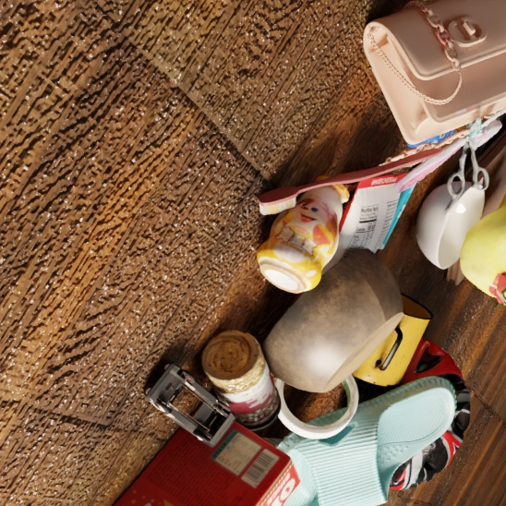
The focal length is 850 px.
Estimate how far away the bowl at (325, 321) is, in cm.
86.5
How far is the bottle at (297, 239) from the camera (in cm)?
78.2
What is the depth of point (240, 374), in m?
0.786
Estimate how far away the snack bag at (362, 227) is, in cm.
88.2
